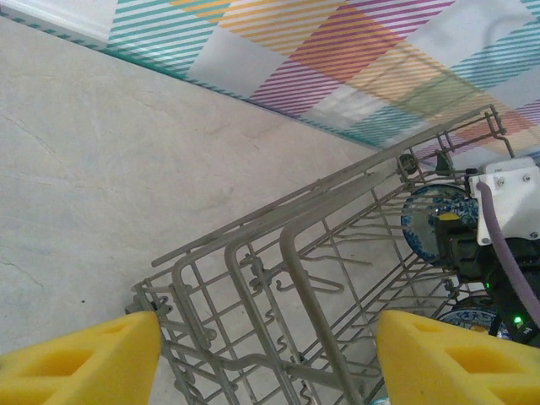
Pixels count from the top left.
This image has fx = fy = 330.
> Which is the more distant of the point at <446, 285> and the point at <290, 237>?
point at <446, 285>
> Which is the more distant of the point at <94, 267> and the point at <226, 172>?
point at <226, 172>
> Which is the more distant of the point at <510, 349> and the point at <515, 272>?
point at <515, 272>
> I need the actual distance from the point at <446, 285> to the point at <71, 15>, not the on-screen one. [inches] Round it. Digits only.
23
> What depth does the camera see the point at <71, 15> at? [inches] Round it. Digits only.
12
> So how far is the point at <510, 349> from the point at <515, 272>? [inches] Round it. Digits only.
10
